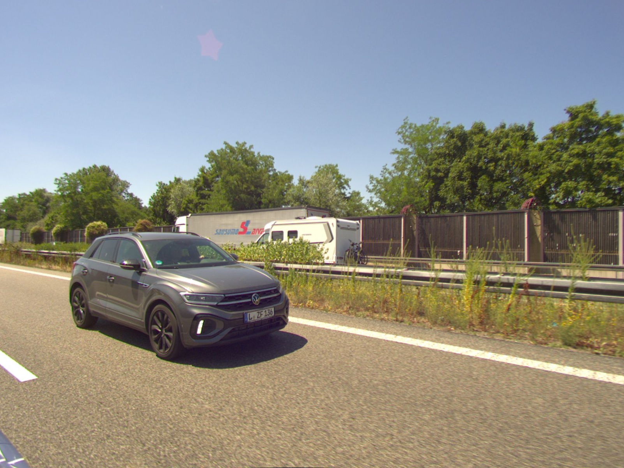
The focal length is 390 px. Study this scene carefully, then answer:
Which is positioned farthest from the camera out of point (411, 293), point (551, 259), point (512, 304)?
point (551, 259)

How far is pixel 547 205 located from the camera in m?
26.0

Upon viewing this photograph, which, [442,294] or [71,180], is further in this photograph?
[71,180]

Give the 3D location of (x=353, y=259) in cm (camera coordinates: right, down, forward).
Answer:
(100, 62, 962)

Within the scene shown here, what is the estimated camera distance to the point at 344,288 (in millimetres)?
8729

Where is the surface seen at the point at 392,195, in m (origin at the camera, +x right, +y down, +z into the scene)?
(6.66, -3.08, 32.53)

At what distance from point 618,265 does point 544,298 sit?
20.0 meters

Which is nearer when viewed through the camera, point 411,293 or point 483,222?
point 411,293

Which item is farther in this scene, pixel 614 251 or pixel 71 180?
pixel 71 180

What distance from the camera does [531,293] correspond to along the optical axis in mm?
6824

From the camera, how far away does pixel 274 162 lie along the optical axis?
47.8 m

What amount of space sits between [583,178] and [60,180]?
8241 centimetres

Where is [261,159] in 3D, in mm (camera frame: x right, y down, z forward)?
(-6420, -9077, 48717)

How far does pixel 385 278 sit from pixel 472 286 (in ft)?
5.14

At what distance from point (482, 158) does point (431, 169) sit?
11.8ft

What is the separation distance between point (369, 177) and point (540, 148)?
39.2ft

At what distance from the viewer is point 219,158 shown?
43.0 m

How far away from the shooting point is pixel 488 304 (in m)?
6.81

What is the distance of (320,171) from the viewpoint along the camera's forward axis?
51475mm

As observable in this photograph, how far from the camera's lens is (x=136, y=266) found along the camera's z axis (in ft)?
24.0

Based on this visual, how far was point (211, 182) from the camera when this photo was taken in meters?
50.7

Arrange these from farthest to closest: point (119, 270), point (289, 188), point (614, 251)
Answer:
1. point (289, 188)
2. point (614, 251)
3. point (119, 270)

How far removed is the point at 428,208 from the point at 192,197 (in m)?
30.8
